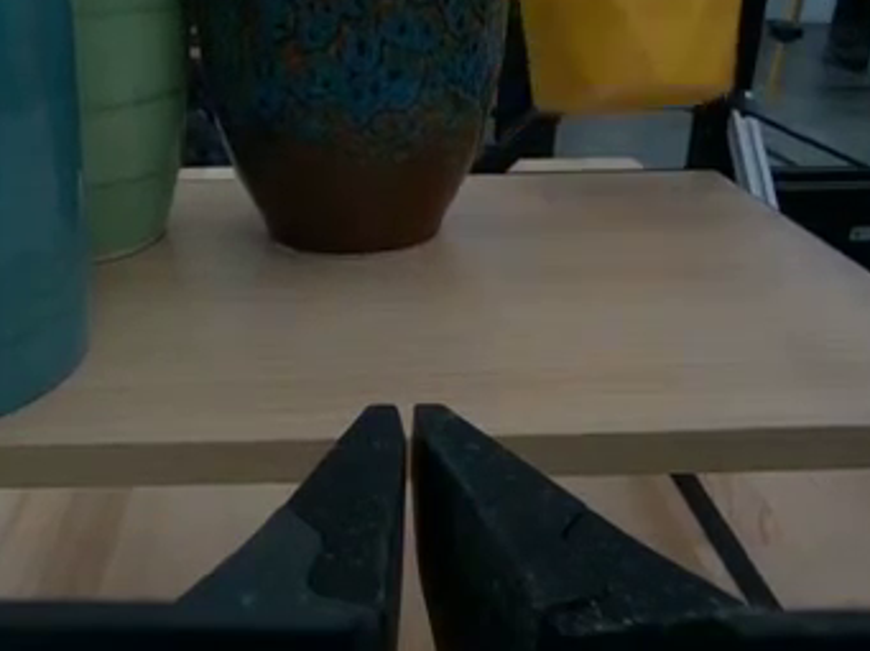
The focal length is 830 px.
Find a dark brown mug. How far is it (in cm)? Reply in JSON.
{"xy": [350, 47], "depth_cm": 23.1}
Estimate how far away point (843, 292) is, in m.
0.244
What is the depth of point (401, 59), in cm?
23.4
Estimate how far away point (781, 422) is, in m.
0.184
